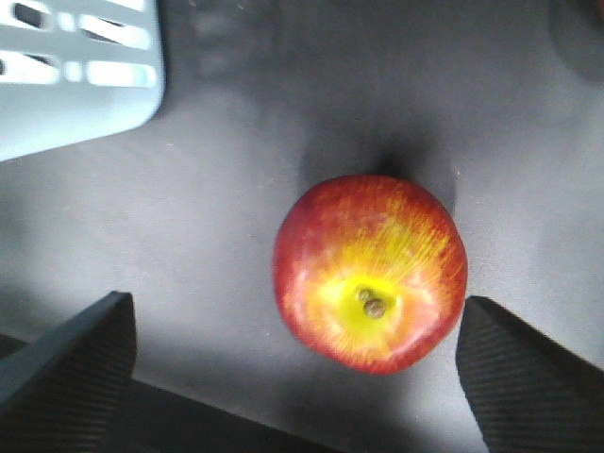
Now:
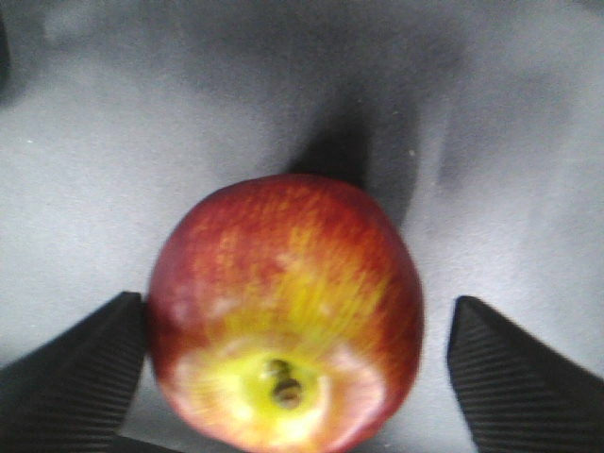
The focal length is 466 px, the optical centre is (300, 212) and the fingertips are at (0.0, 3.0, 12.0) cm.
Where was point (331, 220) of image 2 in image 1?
[412, 197]
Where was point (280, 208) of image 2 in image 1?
[378, 187]
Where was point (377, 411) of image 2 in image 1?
[434, 327]
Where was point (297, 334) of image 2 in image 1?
[389, 262]
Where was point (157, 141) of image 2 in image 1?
[268, 151]
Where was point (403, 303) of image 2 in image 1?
[457, 256]
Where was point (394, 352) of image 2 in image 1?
[449, 286]
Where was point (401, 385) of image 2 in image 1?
[451, 312]
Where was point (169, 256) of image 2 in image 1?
[298, 214]
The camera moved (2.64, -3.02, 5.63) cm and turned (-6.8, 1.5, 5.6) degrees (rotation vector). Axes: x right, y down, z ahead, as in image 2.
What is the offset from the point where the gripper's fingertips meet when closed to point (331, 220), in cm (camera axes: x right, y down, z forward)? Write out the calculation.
In image 1: (412, 197)
Lens distortion: small
Without the rotation = (412, 197) rotated by (6.8, -1.5, -5.6) degrees = (396, 131)
Disparity in y = 131 - 220 = -89 px
Pixels from centre = 131 - 212 = -81 px
Depth = (focal length · move down - pixels from centre · move ahead) / disparity = (466 · (-3.02) - (-81) · 5.63) / (-89) = (-1407.32 - (-456.03)) / (-89) = -951.29 / (-89) = 10.7 cm
Right of the camera = (x - centre x) · depth / focal length = (331 - 300) · 10.7 / 466 = 0.7 cm
Down from the camera = (y - centre y) · depth / focal length = (220 - 212) · 10.7 / 466 = 0.2 cm
From the fingertips = (right, down, depth) - fingertips = (0.7, 0.2, 10.7) - (0.0, 3.0, 12.0) = (0.7, -2.8, -1.3) cm
Between the fingers? no
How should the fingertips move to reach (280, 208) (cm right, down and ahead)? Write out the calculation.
In image 1: (378, 187)
Lens distortion: small
Without the rotation = (378, 187) rotated by (6.8, -1.5, -5.6) degrees = (361, 124)
Disparity in y = 124 - 208 = -84 px
Pixels from centre = 124 - 212 = -88 px
Depth = (focal length · move down - pixels from centre · move ahead) / disparity = (466 · (-3.02) - (-88) · 5.63) / (-84) = (-1407.32 - (-495.44)) / (-84) = -911.88 / (-84) = 10.9 cm
Right of the camera = (x - centre x) · depth / focal length = (280 - 300) · 10.9 / 466 = -0.5 cm
Down from the camera = (y - centre y) · depth / focal length = (208 - 212) · 10.9 / 466 = -0.1 cm
From the fingertips = (right, down, depth) - fingertips = (-0.5, -0.1, 10.9) - (0.0, 3.0, 12.0) = (-0.5, -3.1, -1.1) cm
Between the fingers? no
